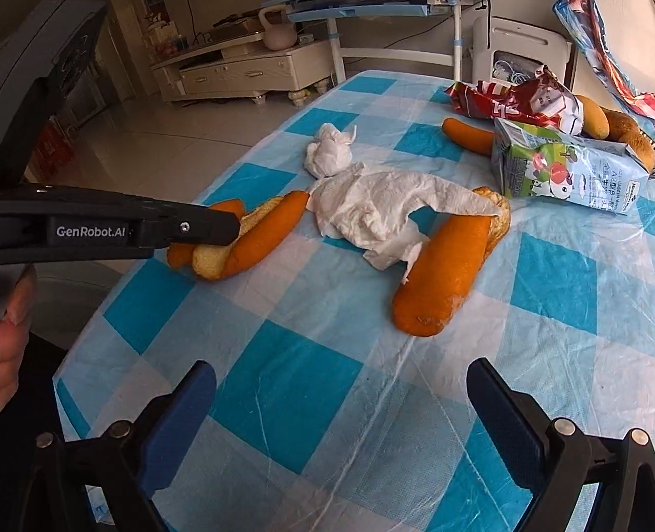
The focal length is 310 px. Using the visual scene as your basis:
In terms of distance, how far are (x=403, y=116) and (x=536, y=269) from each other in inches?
7.79

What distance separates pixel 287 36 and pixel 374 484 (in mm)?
1619

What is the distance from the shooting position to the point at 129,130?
6.611ft

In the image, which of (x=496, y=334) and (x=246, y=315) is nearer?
(x=496, y=334)

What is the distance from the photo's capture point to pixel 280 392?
12.7 cm

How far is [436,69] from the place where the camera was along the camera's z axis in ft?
3.878

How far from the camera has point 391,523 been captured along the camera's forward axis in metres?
0.083

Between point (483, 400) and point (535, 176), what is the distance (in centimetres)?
14.2

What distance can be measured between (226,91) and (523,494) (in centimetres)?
201.3

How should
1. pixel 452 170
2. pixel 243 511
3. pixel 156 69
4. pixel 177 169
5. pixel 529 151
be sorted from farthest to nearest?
pixel 156 69 > pixel 177 169 > pixel 452 170 > pixel 529 151 > pixel 243 511

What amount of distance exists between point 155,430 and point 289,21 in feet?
5.337

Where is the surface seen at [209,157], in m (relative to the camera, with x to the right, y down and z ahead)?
(-0.517, -0.475, 1.230)

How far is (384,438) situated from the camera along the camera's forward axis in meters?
0.107

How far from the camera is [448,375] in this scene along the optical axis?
0.119m

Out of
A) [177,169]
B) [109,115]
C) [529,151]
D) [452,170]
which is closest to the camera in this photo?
[529,151]

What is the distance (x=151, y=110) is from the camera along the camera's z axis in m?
2.228

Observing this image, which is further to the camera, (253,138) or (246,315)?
(253,138)

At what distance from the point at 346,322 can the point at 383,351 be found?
2.3cm

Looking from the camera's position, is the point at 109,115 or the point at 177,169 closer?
the point at 177,169

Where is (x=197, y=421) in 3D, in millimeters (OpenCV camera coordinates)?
(-45, 52, 89)

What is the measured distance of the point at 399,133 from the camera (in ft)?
0.816

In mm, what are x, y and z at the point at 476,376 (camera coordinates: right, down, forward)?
(52, 39, 96)

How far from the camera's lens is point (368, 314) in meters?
0.144
